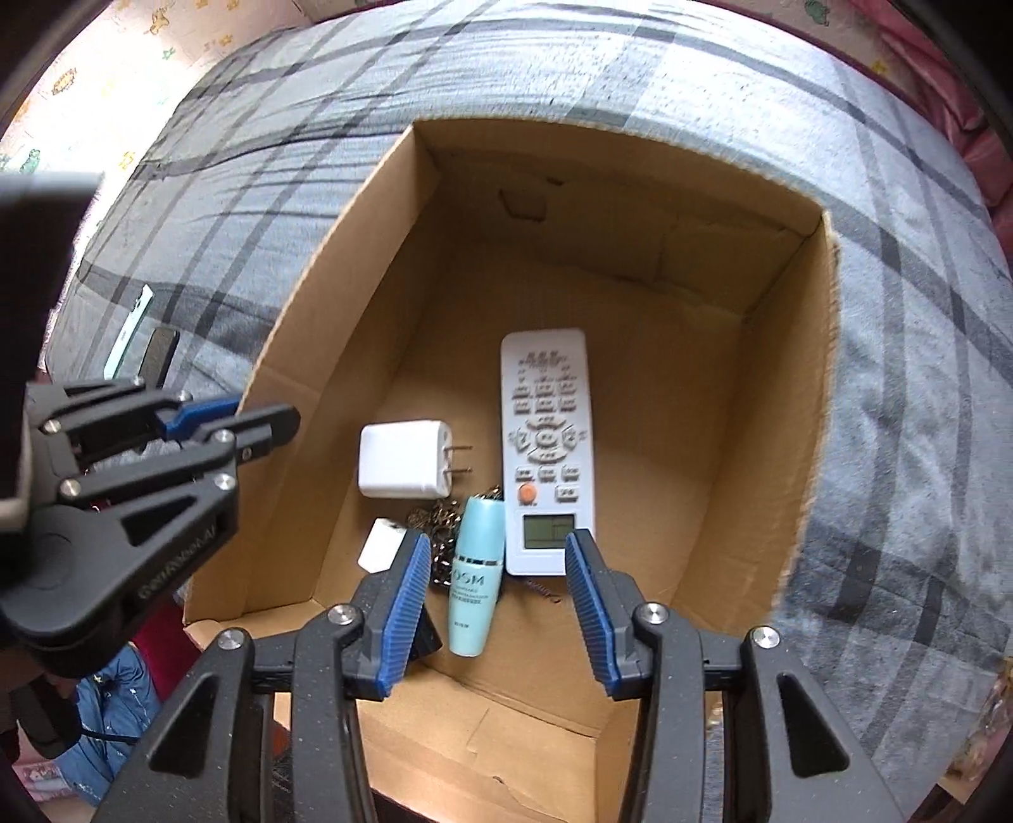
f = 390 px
> Give an estimate of the overall length of the white remote. In mm, please.
approx. 131 millimetres
> What's the white charger's width? In mm, please.
approx. 53 millimetres
> For a two-finger grasp, how wide is the white remote? In mm, please.
approx. 46 millimetres
> Between the cardboard box and the grey plaid bedcover, which is nearer the lens?
the cardboard box
